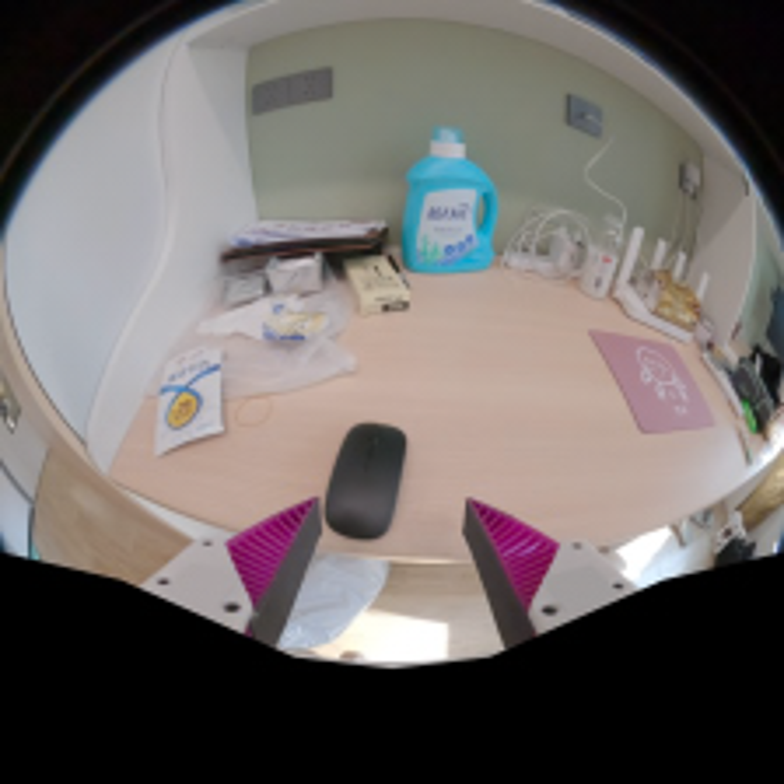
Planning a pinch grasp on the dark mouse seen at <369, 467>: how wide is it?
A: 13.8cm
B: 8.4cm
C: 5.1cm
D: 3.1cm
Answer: C
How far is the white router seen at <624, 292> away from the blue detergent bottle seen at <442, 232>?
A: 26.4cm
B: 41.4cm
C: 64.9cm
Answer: B
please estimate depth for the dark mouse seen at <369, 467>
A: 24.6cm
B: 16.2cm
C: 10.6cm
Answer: A
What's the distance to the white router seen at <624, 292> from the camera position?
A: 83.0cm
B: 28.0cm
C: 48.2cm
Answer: C
